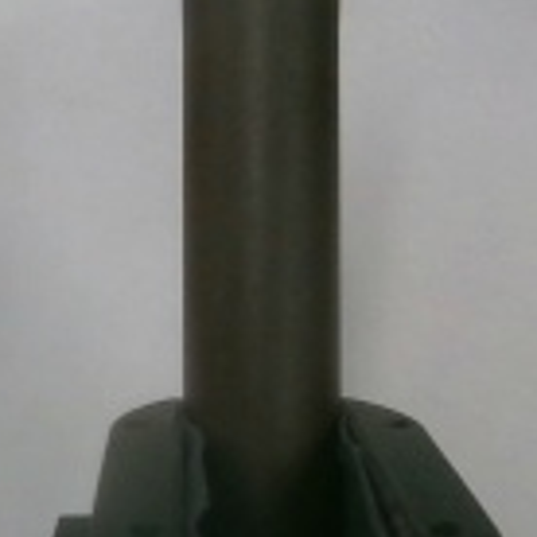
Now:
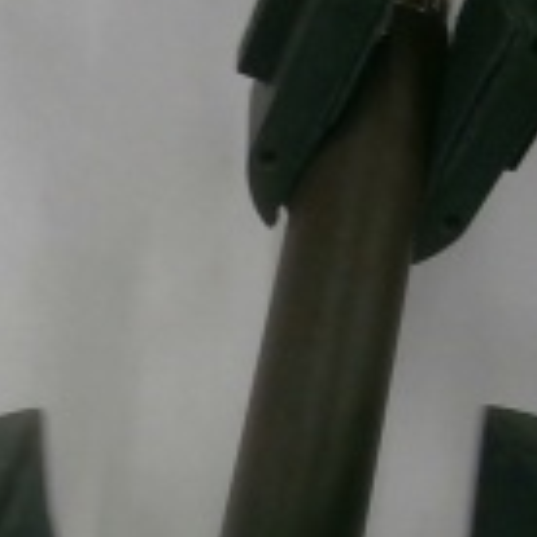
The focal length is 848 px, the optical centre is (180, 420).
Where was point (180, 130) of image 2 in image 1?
[419, 185]
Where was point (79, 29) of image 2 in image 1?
[356, 101]
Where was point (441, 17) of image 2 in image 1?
moved
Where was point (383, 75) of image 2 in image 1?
moved
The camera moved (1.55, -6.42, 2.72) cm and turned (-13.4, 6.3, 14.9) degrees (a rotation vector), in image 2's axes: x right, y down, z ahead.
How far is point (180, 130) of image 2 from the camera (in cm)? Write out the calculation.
In image 1: (419, 185)
Lens distortion: small
With the camera's turn undone = (419, 185) rotated by (13.4, -6.3, -14.9) degrees = (241, -86)
Disparity in y = -86 − 130 = -216 px
Pixels from centre = -86 − 420 = -506 px
Depth = (focal length × move down − pixels from centre × move ahead) / disparity = (848 × (-6.42) − (-506) × 2.72) / (-216) = (-5444.16 − (-1376.32)) / (-216) = -4067.84 / (-216) = 18.8 cm
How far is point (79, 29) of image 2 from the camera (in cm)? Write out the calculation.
In image 1: (356, 101)
Lens distortion: small
With the camera's turn undone = (356, 101) rotated by (13.4, -6.3, -14.9) degrees = (152, -173)
Disparity in y = -173 − 29 = -202 px
Pixels from centre = -173 − 420 = -593 px
Depth = (focal length × move down − pixels from centre × move ahead) / disparity = (848 × (-6.42) − (-593) × 2.72) / (-202) = (-5444.16 − (-1612.96)) / (-202) = -3831.2 / (-202) = 19.0 cm
